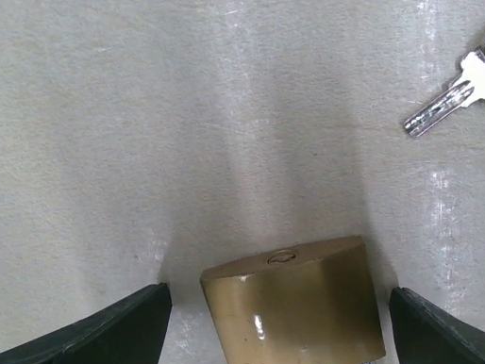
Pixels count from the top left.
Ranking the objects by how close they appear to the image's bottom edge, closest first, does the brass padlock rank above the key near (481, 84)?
yes
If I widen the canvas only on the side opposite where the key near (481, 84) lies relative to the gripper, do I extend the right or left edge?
left
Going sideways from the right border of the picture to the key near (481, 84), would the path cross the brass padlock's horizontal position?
no
